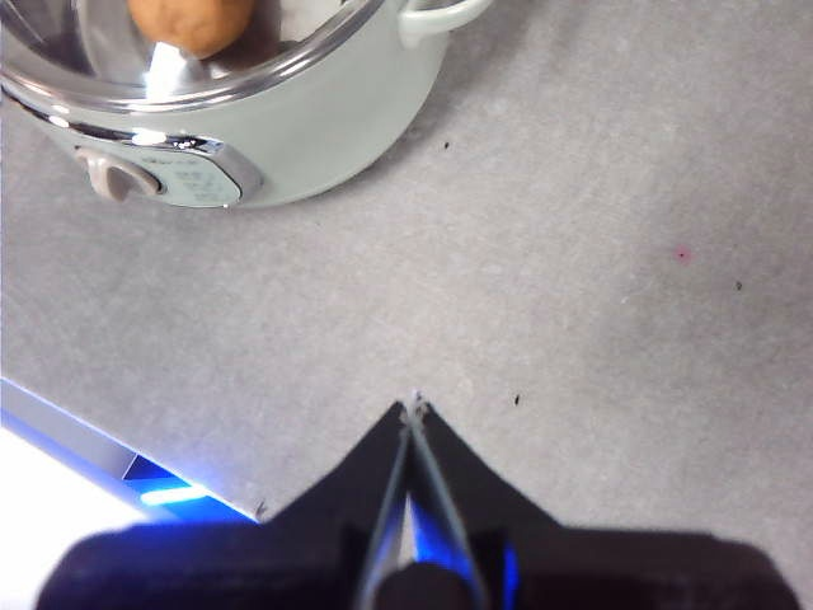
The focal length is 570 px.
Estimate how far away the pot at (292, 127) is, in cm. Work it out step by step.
True size ≈ 19.9 cm
Edge pixels: (18, 104), (422, 104)
Size in pixels = 422 − 18 = 404 px
Depth = focal length × true size / size in pixels = 570 × 19.9 / 404 = 28.1 cm
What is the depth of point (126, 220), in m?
0.373
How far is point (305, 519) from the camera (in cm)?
7.8
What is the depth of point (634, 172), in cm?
36.2
